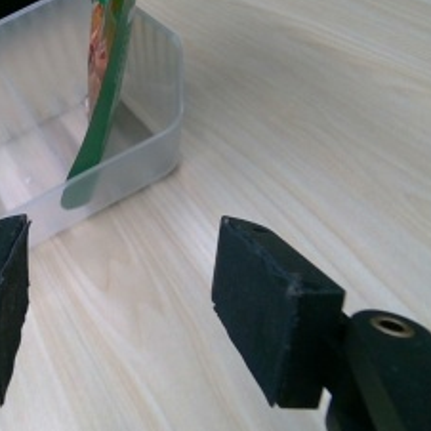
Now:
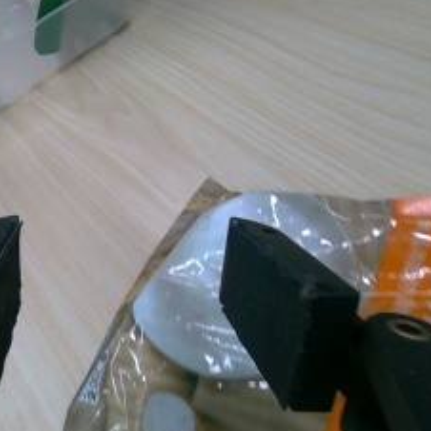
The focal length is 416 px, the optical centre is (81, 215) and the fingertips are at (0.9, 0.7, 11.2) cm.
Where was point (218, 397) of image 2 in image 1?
out of view
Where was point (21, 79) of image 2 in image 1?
[45, 227]
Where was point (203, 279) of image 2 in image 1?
out of view
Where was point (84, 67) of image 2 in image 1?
[118, 220]
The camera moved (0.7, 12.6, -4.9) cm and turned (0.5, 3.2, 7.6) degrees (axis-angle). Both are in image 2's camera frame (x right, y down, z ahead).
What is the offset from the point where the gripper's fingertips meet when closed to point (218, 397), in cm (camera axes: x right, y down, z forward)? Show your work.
Same point in image 1: out of view, so can't triangulate
Depth by eye ≈ 14.5 cm
Right of the camera = (x − centre x) × depth ÷ focal length = (218 − 81) × 14.5 ÷ 416 = 4.8 cm
Down from the camera = (y − centre y) × depth ÷ focal length = (397 − 215) × 14.5 ÷ 416 = 6.3 cm
Offset = (right, down, depth) − fingertips = (4.8, 6.3, 14.5) − (0.9, 0.7, 11.2) = (3.9, 5.6, 3.3) cm
Between the fingers? no
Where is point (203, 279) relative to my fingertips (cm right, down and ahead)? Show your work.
Same point in image 1: out of view, so can't triangulate
Depth by eye ≈ 16.6 cm
Right of the camera = (x − centre x) × depth ÷ focal length = (203 − 81) × 16.6 ÷ 416 = 4.9 cm
Down from the camera = (y − centre y) × depth ÷ focal length = (279 − 215) × 16.6 ÷ 416 = 2.6 cm
Offset = (right, down, depth) − fingertips = (4.9, 2.6, 16.6) − (0.9, 0.7, 11.2) = (4.0, 1.9, 5.4) cm
Between the fingers? no
